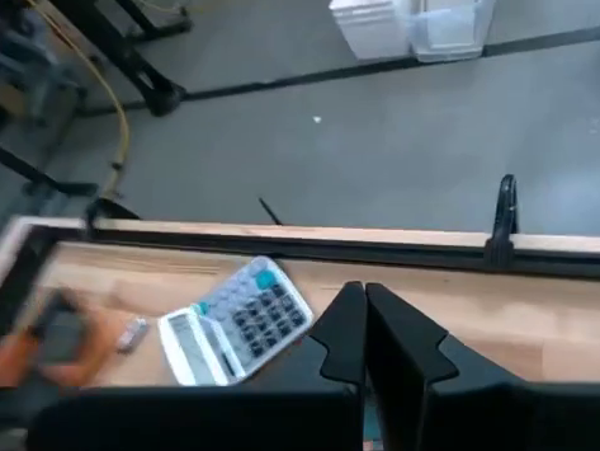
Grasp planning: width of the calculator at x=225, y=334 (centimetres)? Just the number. 15.2
